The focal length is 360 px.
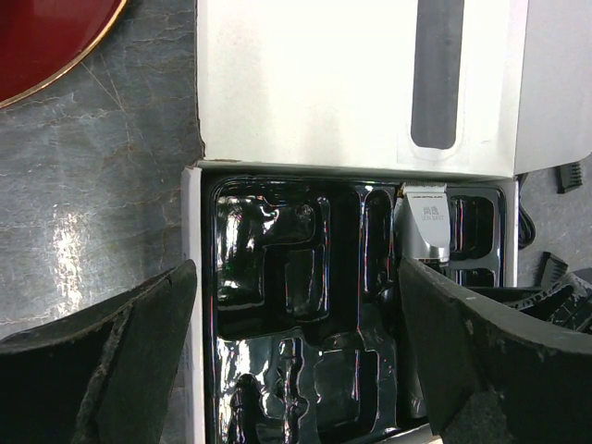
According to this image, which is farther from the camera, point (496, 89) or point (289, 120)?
point (496, 89)

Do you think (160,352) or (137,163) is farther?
(137,163)

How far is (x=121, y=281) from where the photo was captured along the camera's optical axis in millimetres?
237

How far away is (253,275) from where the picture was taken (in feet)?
0.724

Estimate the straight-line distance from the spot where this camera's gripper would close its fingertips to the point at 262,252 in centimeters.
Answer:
7.7

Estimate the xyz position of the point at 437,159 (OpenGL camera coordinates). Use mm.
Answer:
(100, 47, -267)

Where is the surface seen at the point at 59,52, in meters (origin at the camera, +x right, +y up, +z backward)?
(-0.143, 0.101, -0.211)

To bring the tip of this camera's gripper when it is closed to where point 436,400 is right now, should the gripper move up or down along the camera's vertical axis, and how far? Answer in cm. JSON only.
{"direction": "down", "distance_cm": 3.5}

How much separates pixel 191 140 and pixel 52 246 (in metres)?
0.110

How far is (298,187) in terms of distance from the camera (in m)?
0.232

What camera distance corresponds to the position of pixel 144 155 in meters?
0.240

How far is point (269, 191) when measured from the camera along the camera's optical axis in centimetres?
22.2

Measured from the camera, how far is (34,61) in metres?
0.205

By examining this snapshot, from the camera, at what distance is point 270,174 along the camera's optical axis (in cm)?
22.1

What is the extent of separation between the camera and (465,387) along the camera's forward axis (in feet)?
0.295

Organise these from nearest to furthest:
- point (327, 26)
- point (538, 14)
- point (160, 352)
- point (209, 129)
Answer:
point (160, 352), point (209, 129), point (327, 26), point (538, 14)

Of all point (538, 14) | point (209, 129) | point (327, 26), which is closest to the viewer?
point (209, 129)

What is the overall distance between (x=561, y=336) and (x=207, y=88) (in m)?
0.182

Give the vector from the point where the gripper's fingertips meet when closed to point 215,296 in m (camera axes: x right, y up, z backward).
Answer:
(-0.047, -0.023, -0.059)

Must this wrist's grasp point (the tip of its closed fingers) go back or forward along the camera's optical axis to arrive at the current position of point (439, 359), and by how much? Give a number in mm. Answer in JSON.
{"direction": "back", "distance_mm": 43}

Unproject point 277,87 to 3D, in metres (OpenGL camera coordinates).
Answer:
(-0.013, 0.078, -0.208)

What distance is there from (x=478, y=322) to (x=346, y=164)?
162mm

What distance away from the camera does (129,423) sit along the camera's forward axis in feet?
0.295

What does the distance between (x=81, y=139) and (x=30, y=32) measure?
6.3 centimetres

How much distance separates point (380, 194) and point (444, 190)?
0.066 meters

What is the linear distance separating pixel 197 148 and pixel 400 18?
0.164 m

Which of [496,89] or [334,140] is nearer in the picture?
[334,140]
